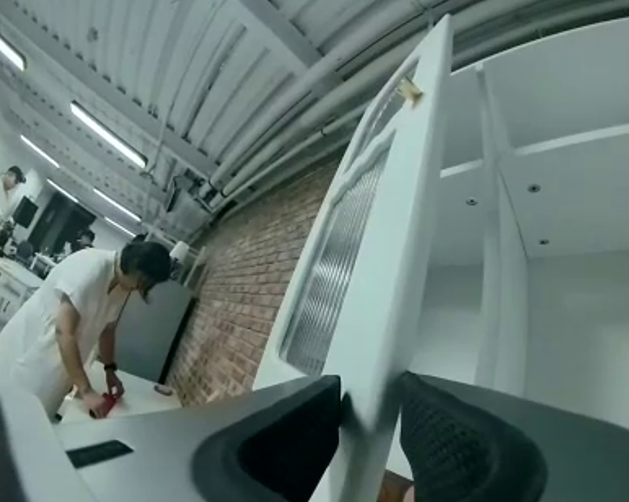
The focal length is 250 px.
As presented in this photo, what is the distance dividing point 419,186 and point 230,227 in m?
2.657

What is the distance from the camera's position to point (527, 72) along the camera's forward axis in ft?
0.989

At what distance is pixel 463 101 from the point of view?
0.423m

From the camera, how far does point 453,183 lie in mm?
275

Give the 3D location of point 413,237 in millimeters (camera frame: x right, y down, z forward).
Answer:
(49, -7, 118)

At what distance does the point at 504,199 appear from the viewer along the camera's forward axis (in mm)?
217

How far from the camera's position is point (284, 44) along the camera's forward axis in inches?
46.86

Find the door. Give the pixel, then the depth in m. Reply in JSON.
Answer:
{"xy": [377, 248], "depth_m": 0.135}

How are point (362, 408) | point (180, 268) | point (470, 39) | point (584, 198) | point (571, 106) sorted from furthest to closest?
point (180, 268) > point (470, 39) > point (571, 106) > point (584, 198) > point (362, 408)

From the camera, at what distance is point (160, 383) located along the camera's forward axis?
1873 mm

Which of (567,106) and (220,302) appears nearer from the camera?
(567,106)

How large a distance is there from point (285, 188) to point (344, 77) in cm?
86.8

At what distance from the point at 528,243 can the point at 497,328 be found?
0.260 m

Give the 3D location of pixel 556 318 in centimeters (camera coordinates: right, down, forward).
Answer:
(36.2, 10.8, 25.8)

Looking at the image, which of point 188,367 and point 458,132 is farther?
point 188,367

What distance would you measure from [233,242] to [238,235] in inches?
2.73

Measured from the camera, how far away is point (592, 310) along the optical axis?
0.712 feet

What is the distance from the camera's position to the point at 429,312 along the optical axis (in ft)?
1.481
